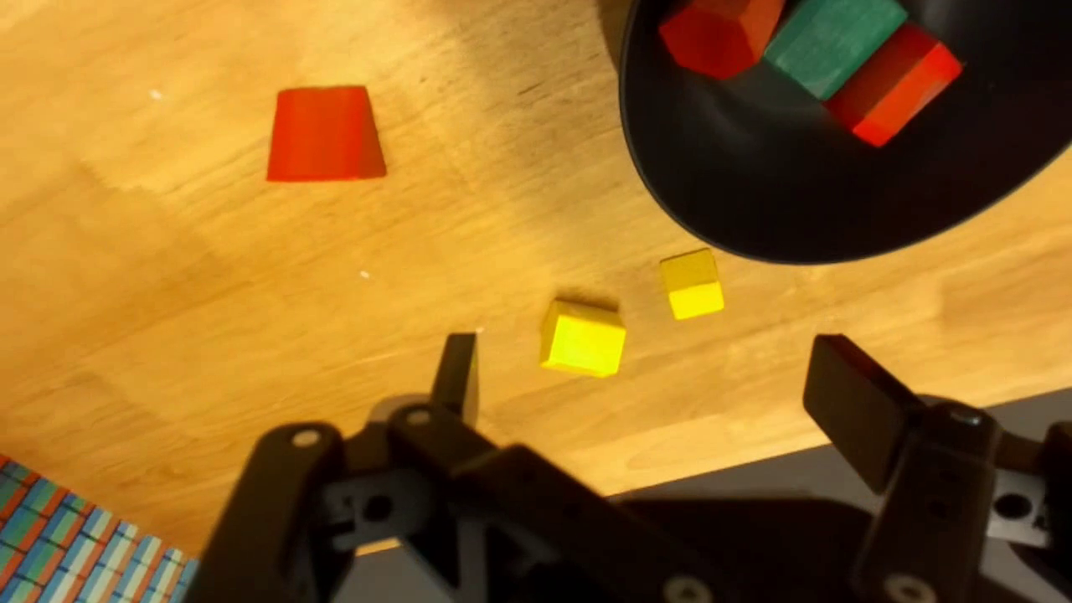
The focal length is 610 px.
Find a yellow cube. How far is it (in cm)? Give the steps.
Pixel: (582, 344)
Endpoints: (577, 372), (588, 306)
Apparent size = √((588 − 577)² + (372 − 306)²) = 67 px
True size ≈ 3.8 cm
Distance = focal length × true size / apparent size = 610 × 3.8 / 67 = 34.6 cm
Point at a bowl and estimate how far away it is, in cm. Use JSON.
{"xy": [760, 174], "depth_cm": 27.8}
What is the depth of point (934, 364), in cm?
39.9
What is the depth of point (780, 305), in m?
0.364
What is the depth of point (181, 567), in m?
0.924
